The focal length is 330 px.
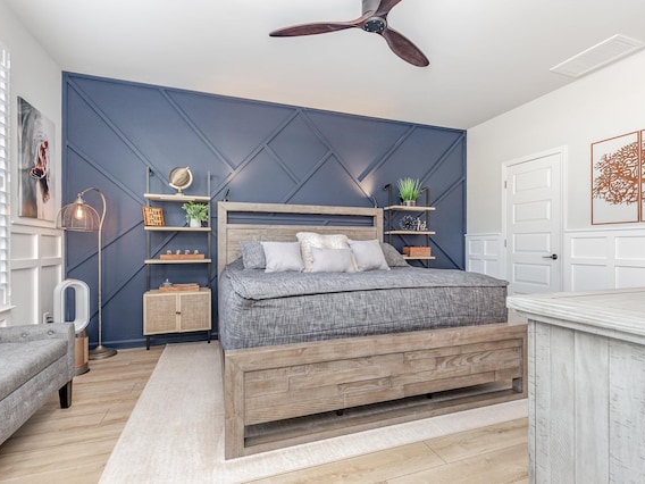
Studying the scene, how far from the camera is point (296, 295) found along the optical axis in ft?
6.06

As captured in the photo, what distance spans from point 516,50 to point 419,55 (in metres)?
1.14

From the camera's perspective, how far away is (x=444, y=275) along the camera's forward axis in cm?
237

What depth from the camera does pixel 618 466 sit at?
645 millimetres

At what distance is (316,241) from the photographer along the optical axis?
3446mm

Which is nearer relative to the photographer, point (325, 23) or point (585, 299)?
point (585, 299)

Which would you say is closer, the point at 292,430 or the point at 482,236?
the point at 292,430

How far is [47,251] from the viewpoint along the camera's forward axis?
3037mm

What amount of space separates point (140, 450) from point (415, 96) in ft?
13.2

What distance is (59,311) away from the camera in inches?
109

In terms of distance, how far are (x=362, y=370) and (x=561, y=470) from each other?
1170 mm

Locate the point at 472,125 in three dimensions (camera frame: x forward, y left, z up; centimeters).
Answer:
(477, -218, 168)

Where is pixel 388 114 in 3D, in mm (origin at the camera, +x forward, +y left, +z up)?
(4394, -883, 1691)

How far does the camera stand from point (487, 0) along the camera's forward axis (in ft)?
7.64

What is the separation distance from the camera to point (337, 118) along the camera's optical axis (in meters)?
4.36

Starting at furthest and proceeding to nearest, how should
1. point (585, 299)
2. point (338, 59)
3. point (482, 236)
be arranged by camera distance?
point (482, 236) > point (338, 59) > point (585, 299)

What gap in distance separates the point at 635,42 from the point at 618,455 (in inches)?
142

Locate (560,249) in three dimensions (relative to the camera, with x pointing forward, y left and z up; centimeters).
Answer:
(363, -264, -8)

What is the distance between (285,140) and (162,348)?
107 inches

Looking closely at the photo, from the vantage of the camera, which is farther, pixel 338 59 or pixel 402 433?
pixel 338 59

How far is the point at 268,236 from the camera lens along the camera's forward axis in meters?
3.91

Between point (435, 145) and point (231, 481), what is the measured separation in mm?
4625

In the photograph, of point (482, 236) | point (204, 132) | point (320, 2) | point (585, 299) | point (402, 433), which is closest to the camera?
point (585, 299)
